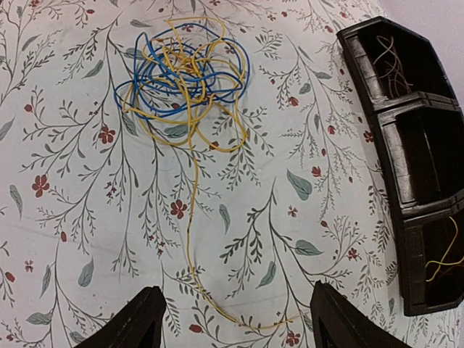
Lining up with the black plastic three-compartment bin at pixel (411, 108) — what's the left/right and up/down move for the gripper? A rough figure will do. Right 20 cm and up 6 cm.
Depth reading at the black plastic three-compartment bin? A rough figure will do. Approx. 22 cm.
